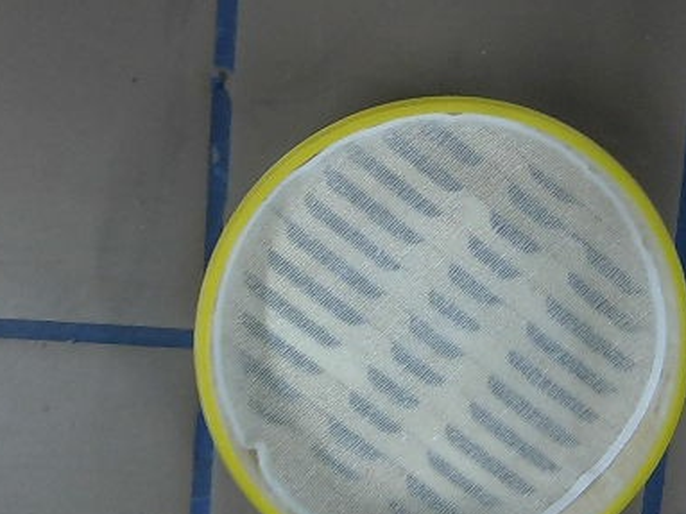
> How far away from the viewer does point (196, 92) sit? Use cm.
Approx. 40.7 cm
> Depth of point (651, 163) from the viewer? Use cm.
Approx. 41.7 cm
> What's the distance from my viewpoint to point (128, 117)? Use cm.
Approx. 40.8 cm
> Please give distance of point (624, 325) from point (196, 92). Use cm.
Approx. 23.7 cm
